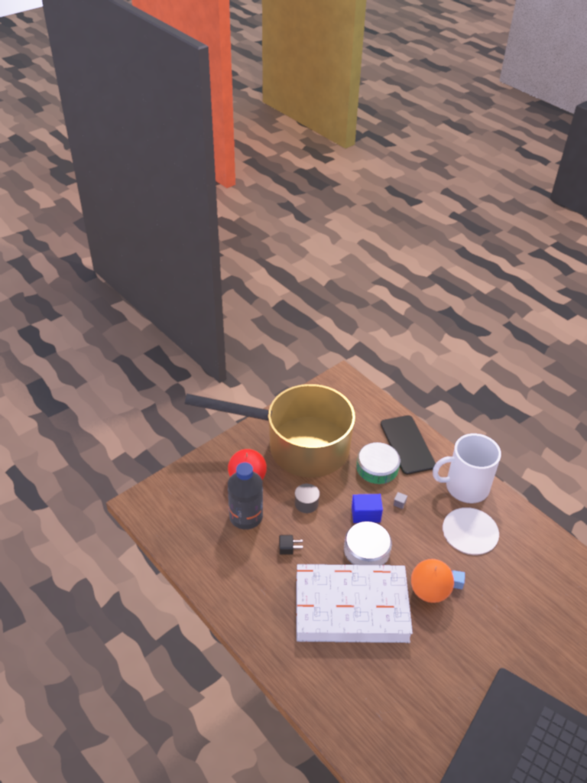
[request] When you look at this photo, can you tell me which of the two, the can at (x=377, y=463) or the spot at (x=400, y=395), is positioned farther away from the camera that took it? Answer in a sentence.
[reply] Checking the can at (x=377, y=463) against the spot at (x=400, y=395), the farther from the camera turns out to be the spot at (x=400, y=395).
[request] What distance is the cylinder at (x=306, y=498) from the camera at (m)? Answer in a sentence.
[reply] The camera is separated from the cylinder at (x=306, y=498) by 1.52 m.
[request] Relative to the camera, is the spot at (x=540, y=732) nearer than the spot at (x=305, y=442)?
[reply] yep
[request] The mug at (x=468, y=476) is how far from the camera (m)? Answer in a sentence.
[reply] Relative to the camera, the mug at (x=468, y=476) sits at a depth of 1.51 m.
